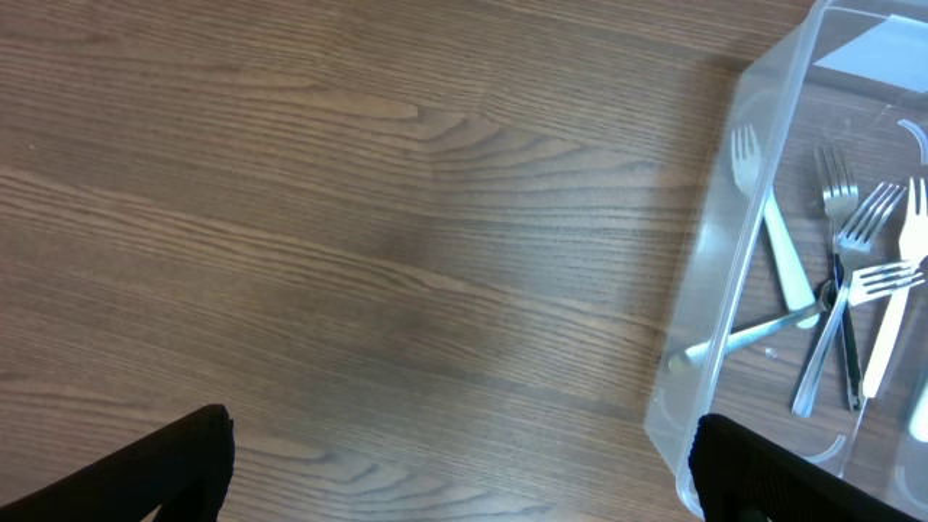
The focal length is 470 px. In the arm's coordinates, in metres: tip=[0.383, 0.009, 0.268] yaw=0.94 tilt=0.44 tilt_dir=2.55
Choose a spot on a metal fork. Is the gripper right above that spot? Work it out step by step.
Metal fork: at (864, 224)
Going straight down, the gripper lands at: (469, 298)
Gap right in the image ≈ 0.306 m
Gap up in the image ≈ 0.061 m
Image right, in the arm's axes = (cos(yaw), sin(yaw)) = (cos(0.94), sin(0.94)) = (0.590, 0.808)
Image up, in the arm's axes = (-sin(yaw), cos(yaw)) = (-0.808, 0.590)
Move = gap right · image right + gap up · image up = 0.306 · (0.590, 0.808) + 0.061 · (-0.808, 0.590) = (0.131, 0.283) m
New position = tip + move = (0.383, 0.009) + (0.131, 0.283) = (0.514, 0.292) m
Distance to move = √(0.131² + 0.283²) = 0.312 m
Lined up (within 0.02 m)? 0.312 ≥ 0.02, so no
